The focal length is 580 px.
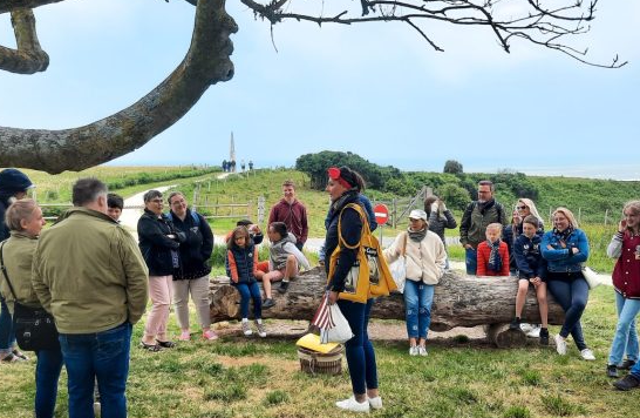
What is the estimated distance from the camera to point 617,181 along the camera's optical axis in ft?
192

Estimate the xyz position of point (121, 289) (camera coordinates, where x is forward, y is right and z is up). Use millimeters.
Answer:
(3769, -1303, -526)

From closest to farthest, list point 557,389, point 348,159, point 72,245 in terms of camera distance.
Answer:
point 72,245, point 557,389, point 348,159

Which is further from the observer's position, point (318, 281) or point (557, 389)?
point (318, 281)

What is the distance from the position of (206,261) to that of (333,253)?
3.38 metres

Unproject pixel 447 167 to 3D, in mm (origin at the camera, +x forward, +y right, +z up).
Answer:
(52944, 11316, 3762)

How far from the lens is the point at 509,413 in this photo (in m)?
5.20

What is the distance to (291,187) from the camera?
356 inches

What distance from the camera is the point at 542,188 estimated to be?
166 feet

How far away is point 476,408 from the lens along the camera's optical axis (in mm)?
5406

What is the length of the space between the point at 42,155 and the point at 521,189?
46413 mm

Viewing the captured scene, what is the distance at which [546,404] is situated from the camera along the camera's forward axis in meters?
5.51

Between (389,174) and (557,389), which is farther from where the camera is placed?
(389,174)

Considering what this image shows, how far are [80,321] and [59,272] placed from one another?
0.33 metres

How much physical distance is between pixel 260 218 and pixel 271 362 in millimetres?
18303

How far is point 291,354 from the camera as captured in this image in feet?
24.0

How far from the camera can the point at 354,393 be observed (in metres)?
5.24

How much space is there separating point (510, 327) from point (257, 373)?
3.47 m

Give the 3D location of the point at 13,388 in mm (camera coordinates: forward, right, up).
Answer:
(5695, -3051, -1780)

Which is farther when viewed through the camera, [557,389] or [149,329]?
[149,329]

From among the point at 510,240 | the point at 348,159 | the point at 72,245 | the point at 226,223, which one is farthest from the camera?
the point at 348,159

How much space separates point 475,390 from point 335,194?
97.5 inches

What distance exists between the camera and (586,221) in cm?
3930
